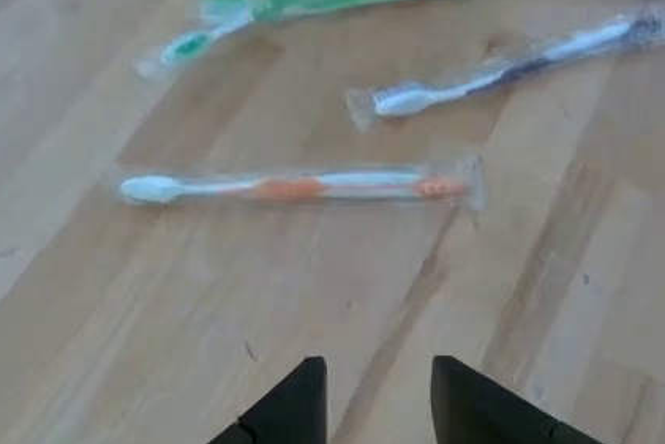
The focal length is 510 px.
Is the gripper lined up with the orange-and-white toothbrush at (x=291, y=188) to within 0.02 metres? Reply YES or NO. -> NO
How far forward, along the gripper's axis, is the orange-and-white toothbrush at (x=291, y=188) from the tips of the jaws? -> About 189 millimetres
